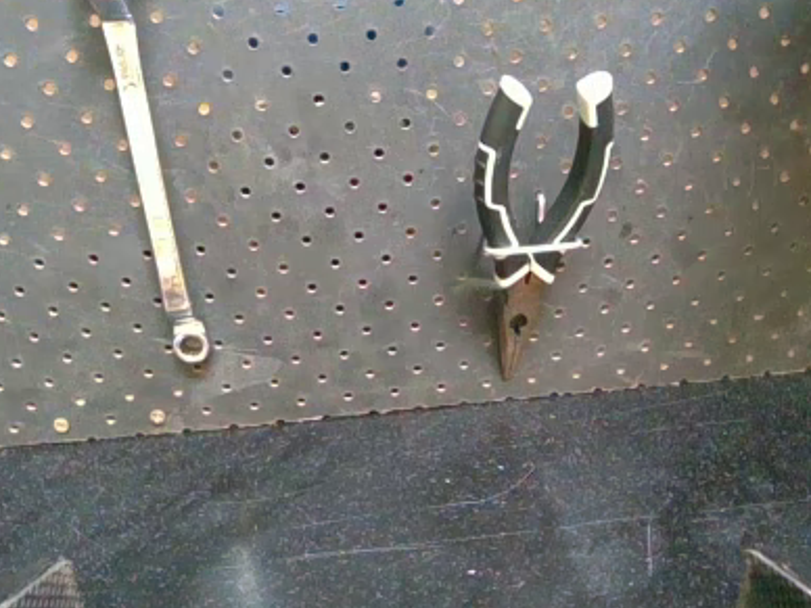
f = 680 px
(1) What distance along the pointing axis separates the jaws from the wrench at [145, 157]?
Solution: About 232 mm
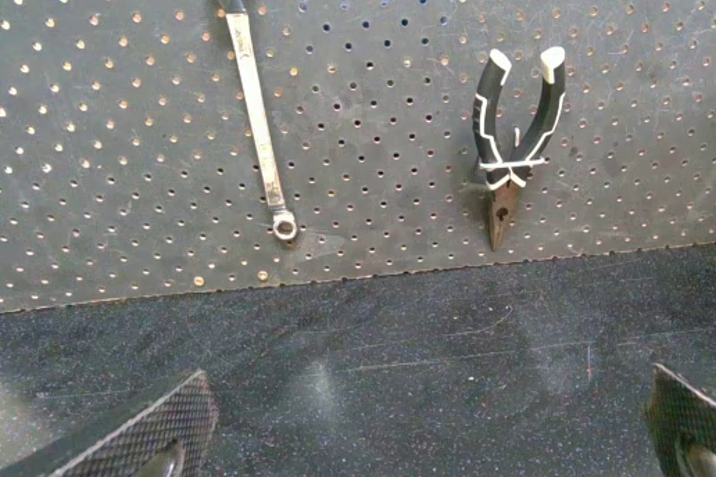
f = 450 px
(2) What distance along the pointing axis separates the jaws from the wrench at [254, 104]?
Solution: About 233 mm
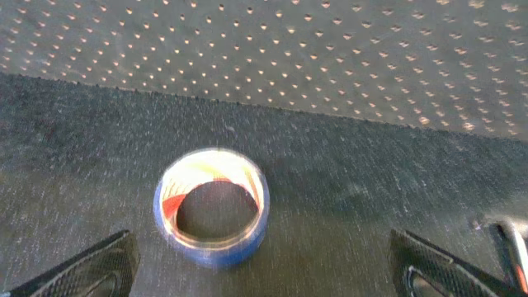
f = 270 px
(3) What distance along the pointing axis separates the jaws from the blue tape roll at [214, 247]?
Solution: About 66 mm
